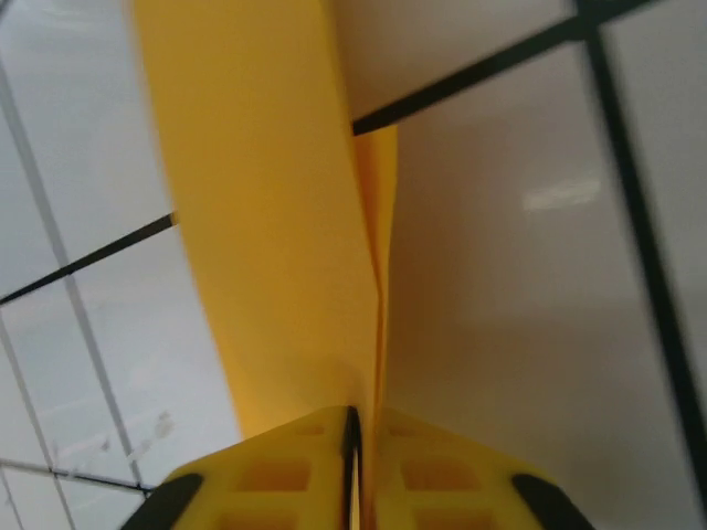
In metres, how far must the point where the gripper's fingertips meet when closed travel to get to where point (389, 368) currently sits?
0.016

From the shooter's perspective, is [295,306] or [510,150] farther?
[295,306]

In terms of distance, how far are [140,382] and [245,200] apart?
0.328 feet

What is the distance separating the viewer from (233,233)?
118mm

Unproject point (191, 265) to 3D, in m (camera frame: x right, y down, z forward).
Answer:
(-0.048, -0.001, 0.132)

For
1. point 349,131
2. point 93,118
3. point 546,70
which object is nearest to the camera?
point 546,70

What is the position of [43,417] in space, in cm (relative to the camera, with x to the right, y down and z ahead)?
(-16.9, 8.3, 23.7)

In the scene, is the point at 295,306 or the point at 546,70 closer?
the point at 546,70

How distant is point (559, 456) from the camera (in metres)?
0.085

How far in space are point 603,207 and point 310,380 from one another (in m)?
0.080

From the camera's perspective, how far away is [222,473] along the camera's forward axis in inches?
2.50

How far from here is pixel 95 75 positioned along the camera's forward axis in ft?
0.461

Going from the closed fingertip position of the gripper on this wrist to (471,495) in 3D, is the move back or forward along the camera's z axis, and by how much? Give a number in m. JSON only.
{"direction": "back", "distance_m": 0.036}

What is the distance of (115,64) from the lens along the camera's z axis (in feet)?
0.439

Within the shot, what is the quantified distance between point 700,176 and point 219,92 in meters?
0.100

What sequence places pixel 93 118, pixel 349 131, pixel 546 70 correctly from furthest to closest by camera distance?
pixel 93 118 > pixel 349 131 > pixel 546 70

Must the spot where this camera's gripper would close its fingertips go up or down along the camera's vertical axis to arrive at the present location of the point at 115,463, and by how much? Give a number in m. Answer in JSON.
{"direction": "down", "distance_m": 0.056}

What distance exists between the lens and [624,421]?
7.7cm

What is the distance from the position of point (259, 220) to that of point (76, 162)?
0.094 m

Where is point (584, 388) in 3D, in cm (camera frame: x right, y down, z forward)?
(4.3, 2.2, 7.9)

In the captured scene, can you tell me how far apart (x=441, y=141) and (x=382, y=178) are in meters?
0.015

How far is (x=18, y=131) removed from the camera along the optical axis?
17.9 cm

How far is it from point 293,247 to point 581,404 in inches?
2.77

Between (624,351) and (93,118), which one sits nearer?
(624,351)

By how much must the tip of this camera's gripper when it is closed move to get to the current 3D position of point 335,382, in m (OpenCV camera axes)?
(-0.006, -0.005, 0.018)

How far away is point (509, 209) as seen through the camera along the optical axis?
8.0 cm

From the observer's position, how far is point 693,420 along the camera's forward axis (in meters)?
0.071
